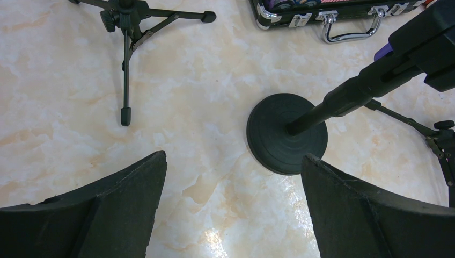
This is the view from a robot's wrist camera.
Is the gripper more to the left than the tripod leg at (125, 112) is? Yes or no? no
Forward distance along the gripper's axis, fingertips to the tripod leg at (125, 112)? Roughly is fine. Roughly 11 centimeters ahead of the tips.
